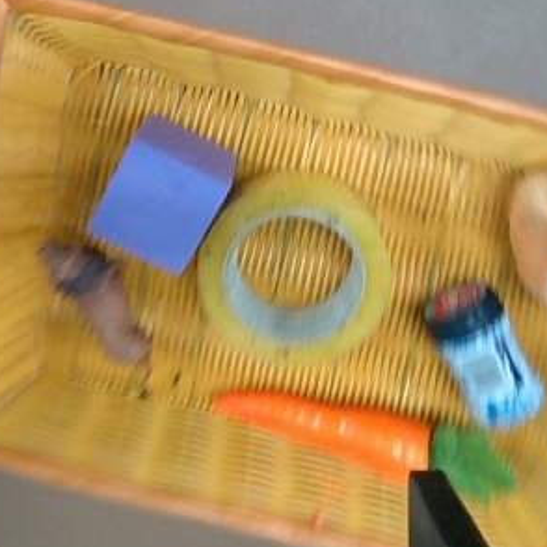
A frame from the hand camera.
Give me the depth of the yellow wicker tray. Report lengths in cm. 42.8 cm
Wider than 3 cm? I mean the purple block. yes
To grasp the yellow tape, what opening width is needed in cm? 11.1 cm
At what distance from the camera does the purple block appear in cm? 38.7 cm
